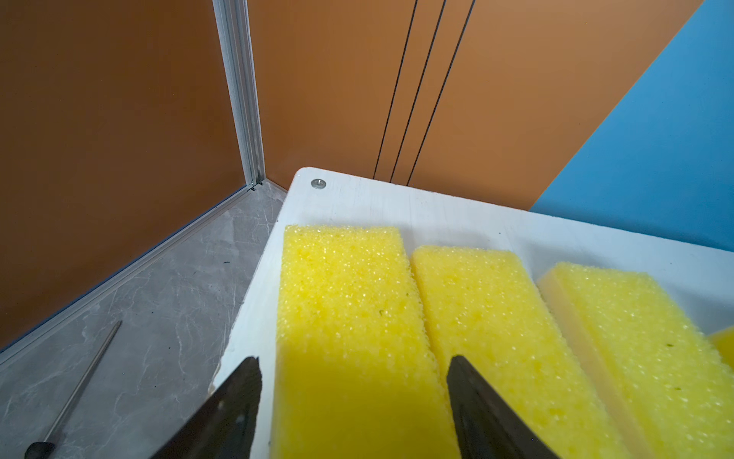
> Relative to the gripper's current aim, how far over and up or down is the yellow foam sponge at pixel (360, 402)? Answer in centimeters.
0.0 centimetres left, 0.8 centimetres down.
